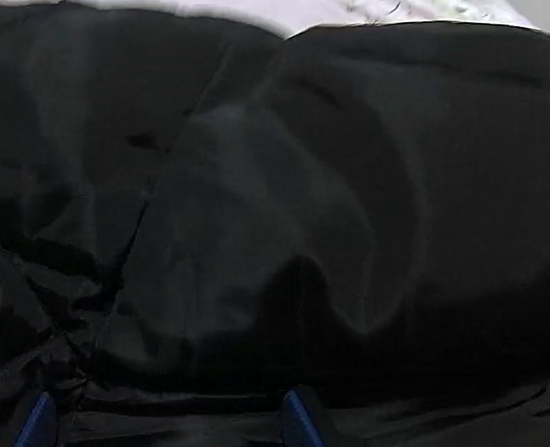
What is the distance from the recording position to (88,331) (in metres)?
0.103

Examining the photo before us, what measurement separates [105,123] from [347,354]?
8.8 centimetres

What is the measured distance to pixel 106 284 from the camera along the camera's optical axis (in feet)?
0.349

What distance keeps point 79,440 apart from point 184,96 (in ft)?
0.323

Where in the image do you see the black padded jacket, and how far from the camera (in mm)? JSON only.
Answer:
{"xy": [174, 180], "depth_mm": 114}

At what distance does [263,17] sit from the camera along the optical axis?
36.8 centimetres

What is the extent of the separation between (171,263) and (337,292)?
0.136 feet

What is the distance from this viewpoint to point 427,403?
11.8cm

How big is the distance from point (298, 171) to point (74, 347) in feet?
0.243

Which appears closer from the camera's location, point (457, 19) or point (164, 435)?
point (164, 435)

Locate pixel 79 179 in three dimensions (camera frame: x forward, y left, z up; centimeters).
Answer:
(10.7, 5.0, 1.2)

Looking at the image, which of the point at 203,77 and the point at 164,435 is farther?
the point at 203,77

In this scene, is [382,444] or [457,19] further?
[457,19]

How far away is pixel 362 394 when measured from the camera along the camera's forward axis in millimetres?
115

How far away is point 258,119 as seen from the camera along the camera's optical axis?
123mm

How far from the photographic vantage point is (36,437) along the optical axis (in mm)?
78

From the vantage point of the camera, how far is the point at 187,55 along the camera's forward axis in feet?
0.416

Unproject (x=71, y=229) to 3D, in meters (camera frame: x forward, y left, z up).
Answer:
(0.104, 0.051, -0.001)
